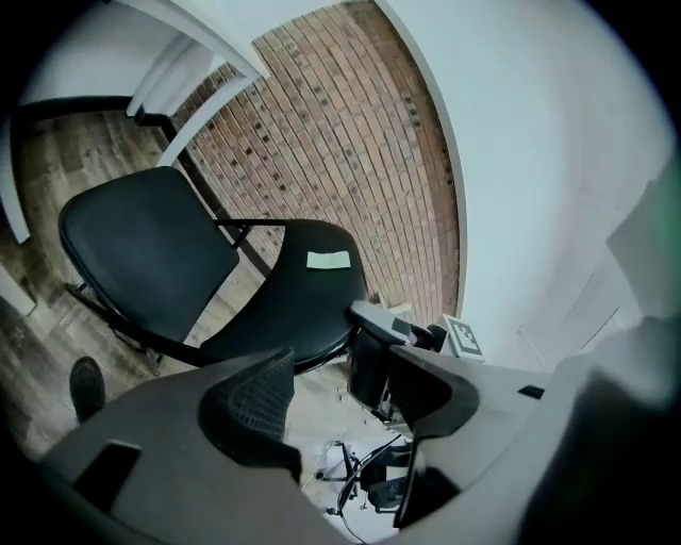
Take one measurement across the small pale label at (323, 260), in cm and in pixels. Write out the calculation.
Physical size ≈ 7.4 cm
Endpoints: (306, 261), (349, 259)
Size in pixels = √((349 − 306)² + (261 − 259)²) = 43 px
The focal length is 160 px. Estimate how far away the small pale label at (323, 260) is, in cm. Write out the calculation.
Depth = focal length × physical size / size in pixels = 160 × 7.4 / 43 = 27.5 cm
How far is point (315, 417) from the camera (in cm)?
99.1
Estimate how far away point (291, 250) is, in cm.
29.6
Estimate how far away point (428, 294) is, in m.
1.272
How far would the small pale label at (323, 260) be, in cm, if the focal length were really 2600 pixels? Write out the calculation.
Depth = focal length × physical size / size in pixels = 2600 × 7.4 / 43 = 447.4 cm
